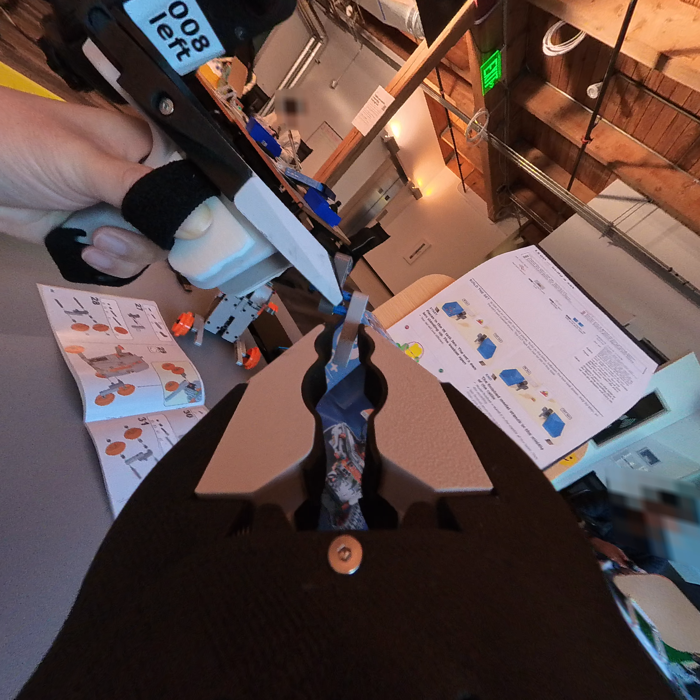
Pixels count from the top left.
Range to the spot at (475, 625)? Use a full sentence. The camera is separated from the spot at (475, 625) by 4.2 centimeters.
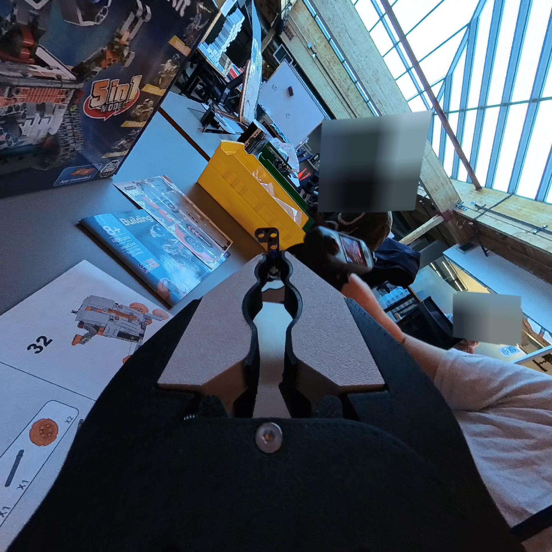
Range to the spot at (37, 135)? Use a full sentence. The camera is separated from the spot at (37, 135) by 16.7 centimeters.
